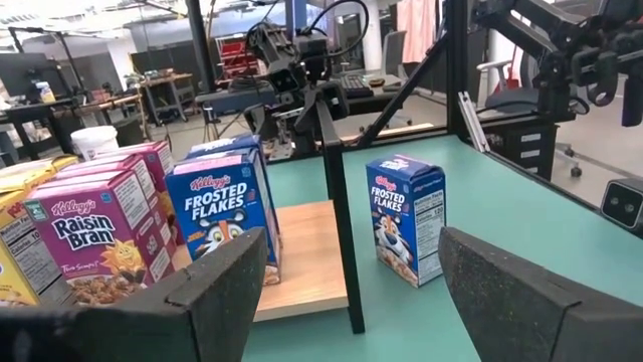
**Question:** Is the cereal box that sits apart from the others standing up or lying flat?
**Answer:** It is standing upright.

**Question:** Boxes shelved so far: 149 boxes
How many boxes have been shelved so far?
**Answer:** So far, 149 boxes have been shelved.

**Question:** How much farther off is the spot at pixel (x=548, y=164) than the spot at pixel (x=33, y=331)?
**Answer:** 75.5cm

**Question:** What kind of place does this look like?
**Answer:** It looks like a workshop or robotics lab with desks and chairs in the background.

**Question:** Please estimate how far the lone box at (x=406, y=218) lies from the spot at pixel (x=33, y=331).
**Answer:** 30.6cm

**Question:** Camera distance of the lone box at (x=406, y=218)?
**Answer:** 32.0cm

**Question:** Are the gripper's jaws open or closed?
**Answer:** They are open.

